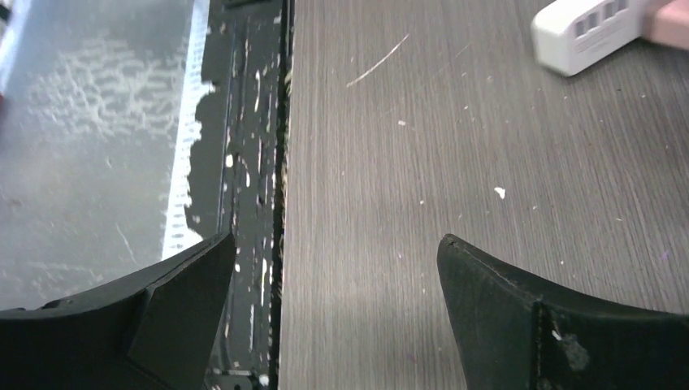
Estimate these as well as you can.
[INFO] measured fingertip distance to the white power strip at pixel (582, 28) (centimeters): 25.4
